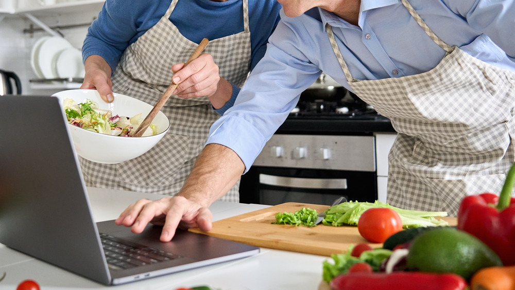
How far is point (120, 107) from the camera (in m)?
1.05
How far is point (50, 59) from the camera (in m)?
3.09
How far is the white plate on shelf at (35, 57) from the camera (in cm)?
307.4
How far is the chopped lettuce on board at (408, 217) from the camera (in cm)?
86.7
